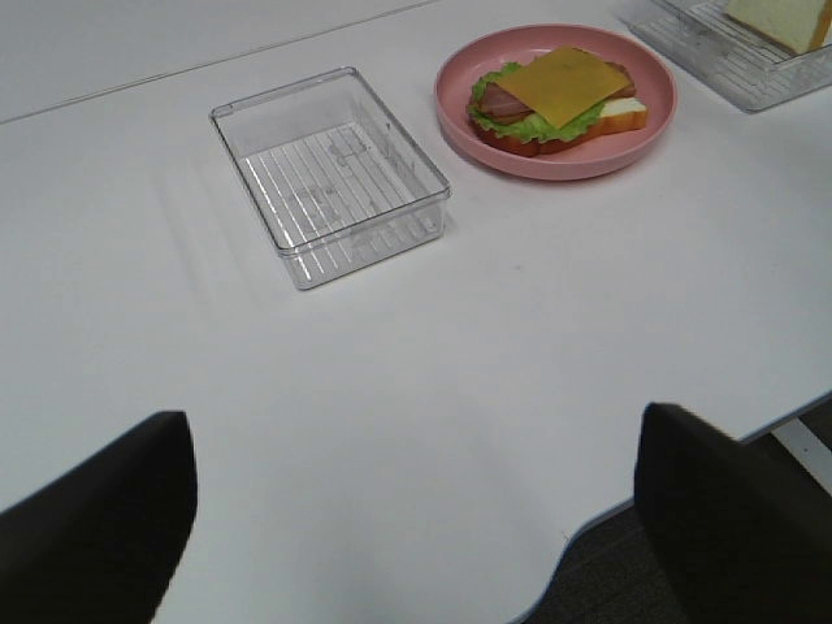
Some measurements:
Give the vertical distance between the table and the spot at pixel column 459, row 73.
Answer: About 1.8 centimeters.
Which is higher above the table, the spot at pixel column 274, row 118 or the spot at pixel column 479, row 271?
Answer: The spot at pixel column 274, row 118.
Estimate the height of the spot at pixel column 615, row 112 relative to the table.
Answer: About 2.5 centimeters.
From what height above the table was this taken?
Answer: About 35.6 centimeters.
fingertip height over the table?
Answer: About 24.3 centimeters.
